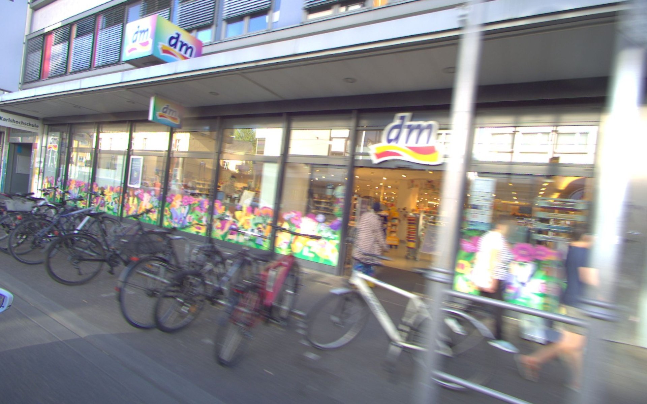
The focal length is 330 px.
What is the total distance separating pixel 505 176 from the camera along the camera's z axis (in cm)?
526

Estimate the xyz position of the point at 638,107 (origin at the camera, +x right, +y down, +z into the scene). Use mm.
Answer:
(1631, -520, 1732)

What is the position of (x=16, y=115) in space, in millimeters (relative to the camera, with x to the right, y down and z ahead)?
(-12267, -3641, 13204)

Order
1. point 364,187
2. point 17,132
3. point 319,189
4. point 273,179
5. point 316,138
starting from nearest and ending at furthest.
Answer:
point 273,179 → point 316,138 → point 17,132 → point 364,187 → point 319,189

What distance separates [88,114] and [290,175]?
891cm

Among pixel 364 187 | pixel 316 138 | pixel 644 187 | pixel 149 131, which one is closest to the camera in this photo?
pixel 644 187

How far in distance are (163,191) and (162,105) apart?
247 cm

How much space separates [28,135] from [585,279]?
19.9 meters

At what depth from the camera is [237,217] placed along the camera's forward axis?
802 centimetres

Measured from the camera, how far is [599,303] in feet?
9.98

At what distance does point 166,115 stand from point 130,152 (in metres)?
3.27

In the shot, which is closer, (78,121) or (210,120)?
(210,120)

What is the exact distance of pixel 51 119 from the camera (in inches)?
521

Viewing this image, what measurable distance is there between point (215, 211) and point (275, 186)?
6.22 ft

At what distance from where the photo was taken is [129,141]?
10.6 meters

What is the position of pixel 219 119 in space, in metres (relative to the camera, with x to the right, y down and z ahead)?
(-2.67, -2.23, 8.44)

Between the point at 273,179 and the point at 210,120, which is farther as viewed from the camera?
the point at 210,120

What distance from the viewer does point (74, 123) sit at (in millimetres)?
12374

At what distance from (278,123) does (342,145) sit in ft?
6.75

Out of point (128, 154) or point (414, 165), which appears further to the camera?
point (128, 154)

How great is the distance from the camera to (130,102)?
9.04 metres

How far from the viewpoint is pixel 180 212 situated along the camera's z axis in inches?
361

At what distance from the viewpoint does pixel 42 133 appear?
14.0 meters
